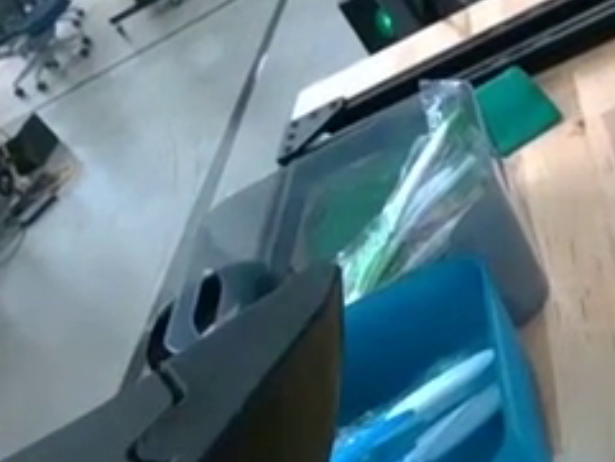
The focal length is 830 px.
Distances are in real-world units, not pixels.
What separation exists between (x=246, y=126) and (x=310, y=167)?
2876mm

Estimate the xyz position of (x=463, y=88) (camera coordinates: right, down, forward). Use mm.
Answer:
(93, -85, 478)

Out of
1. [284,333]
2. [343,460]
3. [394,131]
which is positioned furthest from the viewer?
[394,131]

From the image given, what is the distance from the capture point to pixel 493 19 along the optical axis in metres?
0.706

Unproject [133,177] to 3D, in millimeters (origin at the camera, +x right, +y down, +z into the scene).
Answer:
(-739, -240, 3768)

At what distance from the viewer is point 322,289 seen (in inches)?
4.09

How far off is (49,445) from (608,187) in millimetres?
445

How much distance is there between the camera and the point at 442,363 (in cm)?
40.8

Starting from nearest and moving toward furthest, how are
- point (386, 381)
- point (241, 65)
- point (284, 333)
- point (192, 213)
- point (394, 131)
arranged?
1. point (284, 333)
2. point (386, 381)
3. point (394, 131)
4. point (192, 213)
5. point (241, 65)

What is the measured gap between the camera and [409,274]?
0.404 m

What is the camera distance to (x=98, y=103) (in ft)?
16.239

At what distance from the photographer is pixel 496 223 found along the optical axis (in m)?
0.408

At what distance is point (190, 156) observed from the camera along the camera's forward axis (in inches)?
140.25

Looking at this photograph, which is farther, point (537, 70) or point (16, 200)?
point (16, 200)

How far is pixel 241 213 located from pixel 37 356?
254.2 cm

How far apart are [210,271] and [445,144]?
175 mm

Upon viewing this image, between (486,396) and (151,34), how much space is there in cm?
529.2

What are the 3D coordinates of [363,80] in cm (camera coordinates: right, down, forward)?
(5.3, -13.9, 75.8)

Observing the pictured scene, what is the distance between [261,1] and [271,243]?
4.319 meters

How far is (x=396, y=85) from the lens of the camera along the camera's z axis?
69.9 cm

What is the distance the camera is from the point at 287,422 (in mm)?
90

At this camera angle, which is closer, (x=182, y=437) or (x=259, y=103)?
(x=182, y=437)

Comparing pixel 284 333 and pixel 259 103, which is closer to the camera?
pixel 284 333
